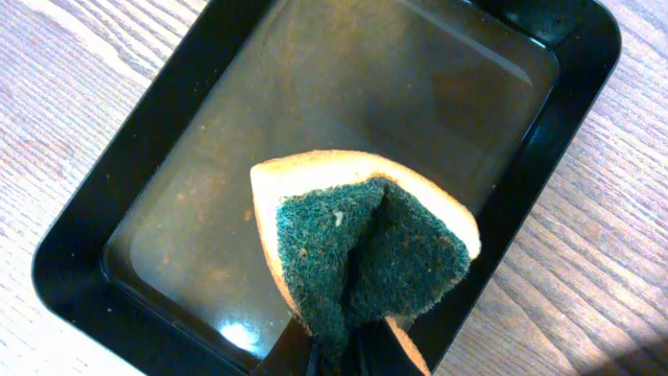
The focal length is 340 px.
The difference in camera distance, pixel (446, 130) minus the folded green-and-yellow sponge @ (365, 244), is 12.3 cm.
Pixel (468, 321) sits 19.6 cm from the camera.
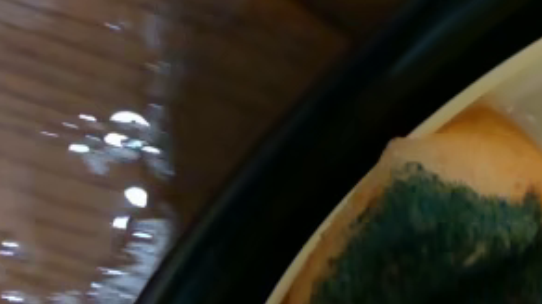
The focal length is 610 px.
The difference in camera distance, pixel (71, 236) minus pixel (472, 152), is 2.6 cm.
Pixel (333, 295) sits 7.5 cm from the camera.
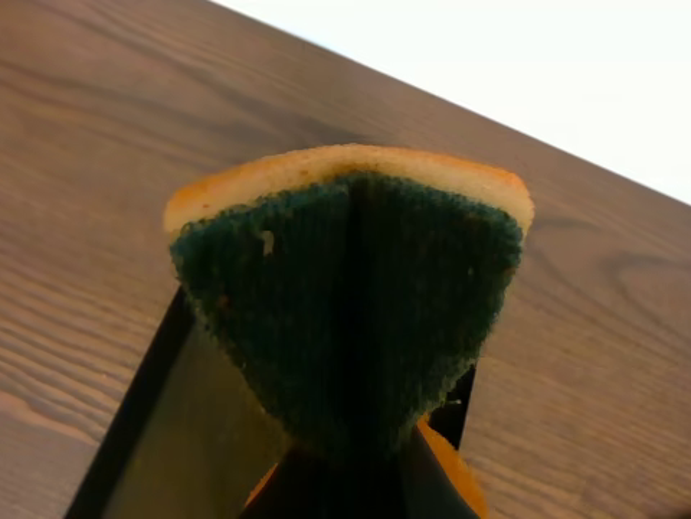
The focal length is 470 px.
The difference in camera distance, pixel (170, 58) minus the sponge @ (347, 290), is 31.7 cm.
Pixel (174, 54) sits 38.5 cm from the camera.
